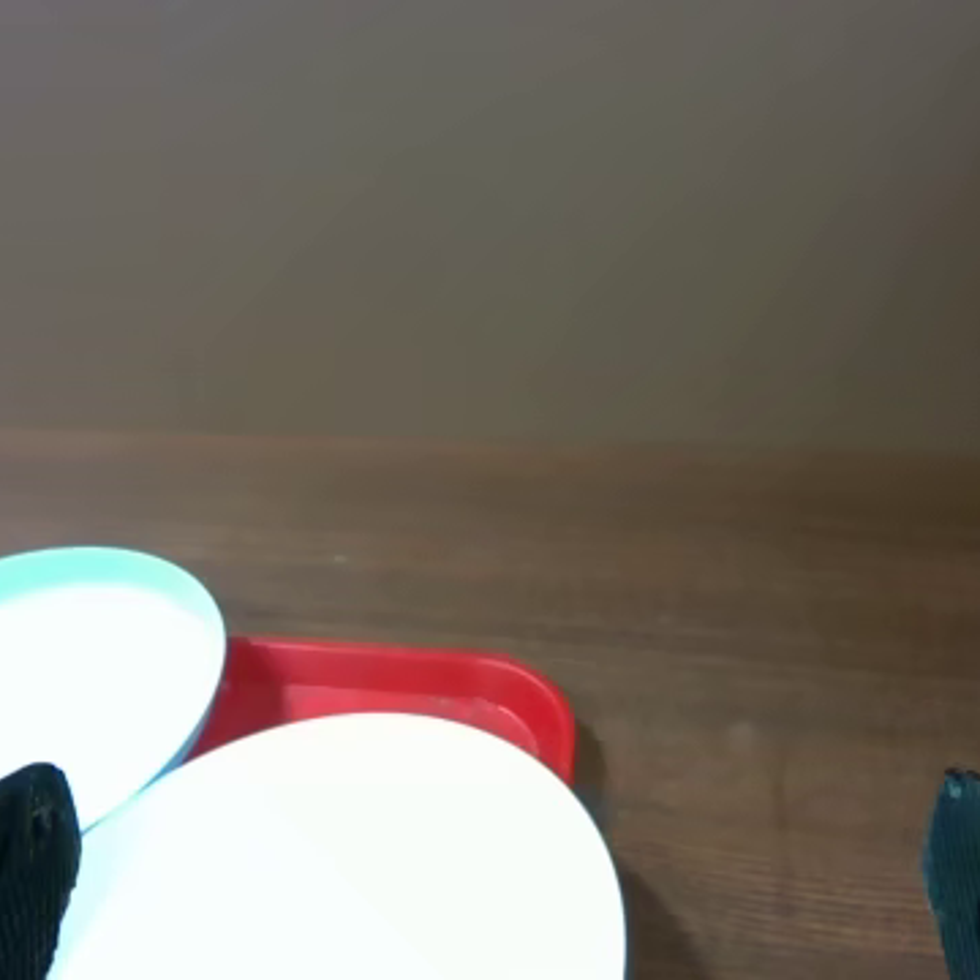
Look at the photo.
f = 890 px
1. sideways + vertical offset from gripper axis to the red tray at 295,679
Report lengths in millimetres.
Left: 93 millimetres; down: 168 millimetres
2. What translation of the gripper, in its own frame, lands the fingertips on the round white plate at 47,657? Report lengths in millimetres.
Left: 207 millimetres; down: 164 millimetres; forward: 256 millimetres
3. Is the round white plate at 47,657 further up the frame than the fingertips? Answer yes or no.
Yes
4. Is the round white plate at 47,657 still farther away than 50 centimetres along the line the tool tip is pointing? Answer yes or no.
No
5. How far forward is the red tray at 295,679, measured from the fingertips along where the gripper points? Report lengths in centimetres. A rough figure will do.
Approx. 25 centimetres
